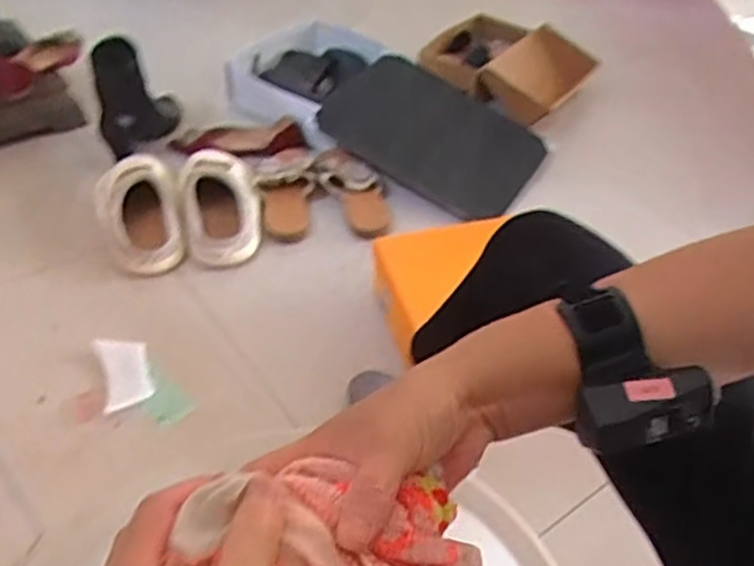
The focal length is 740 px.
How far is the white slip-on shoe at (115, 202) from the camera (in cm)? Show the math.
Edges: (142, 154), (142, 276)
Actual size across the line of sight: about 18.9 cm
Size in the image = 276 - 154 = 122 px
Distance = focal length * actual size / size in the image = 740 * 18.9 / 122 = 114.6 cm
